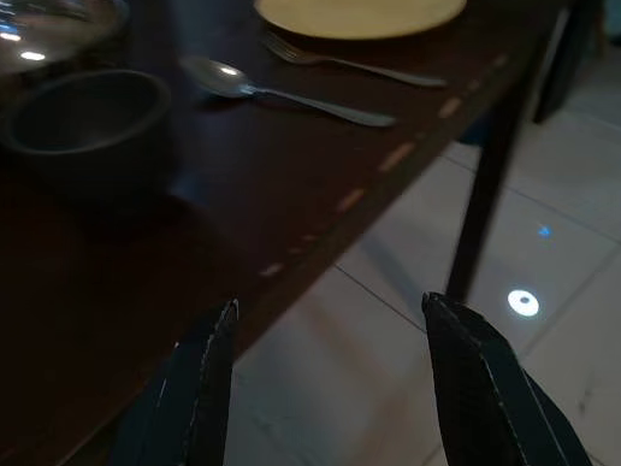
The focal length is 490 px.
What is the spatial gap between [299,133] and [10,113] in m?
0.177

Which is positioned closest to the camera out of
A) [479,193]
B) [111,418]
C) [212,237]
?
[111,418]

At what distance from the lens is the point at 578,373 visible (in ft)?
3.056

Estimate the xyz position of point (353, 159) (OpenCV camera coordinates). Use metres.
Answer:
(0.028, -0.047, 0.321)

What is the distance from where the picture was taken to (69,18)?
1.329 ft

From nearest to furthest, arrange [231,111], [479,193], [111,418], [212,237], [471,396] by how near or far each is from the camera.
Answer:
[471,396], [111,418], [212,237], [231,111], [479,193]

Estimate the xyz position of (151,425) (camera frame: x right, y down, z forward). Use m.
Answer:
(-0.023, 0.028, 0.069)

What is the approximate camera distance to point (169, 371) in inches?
3.10

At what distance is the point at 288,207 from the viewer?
11.40 inches

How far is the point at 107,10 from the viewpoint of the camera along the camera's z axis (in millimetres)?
397

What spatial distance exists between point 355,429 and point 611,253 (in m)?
0.742

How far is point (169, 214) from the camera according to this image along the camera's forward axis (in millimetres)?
287

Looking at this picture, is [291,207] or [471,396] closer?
[471,396]

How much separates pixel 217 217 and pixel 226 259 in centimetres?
3.6

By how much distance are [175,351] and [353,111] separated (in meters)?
0.305

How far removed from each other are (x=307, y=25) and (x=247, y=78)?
9.4 centimetres

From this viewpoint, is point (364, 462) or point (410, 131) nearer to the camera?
point (410, 131)

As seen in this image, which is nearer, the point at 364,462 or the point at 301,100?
the point at 301,100

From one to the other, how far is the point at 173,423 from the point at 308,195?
233 mm

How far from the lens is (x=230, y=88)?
39.1 centimetres

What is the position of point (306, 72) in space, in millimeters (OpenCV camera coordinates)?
(-3, -133, 416)

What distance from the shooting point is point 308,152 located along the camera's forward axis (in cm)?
33.0

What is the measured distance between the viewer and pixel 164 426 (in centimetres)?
6.9
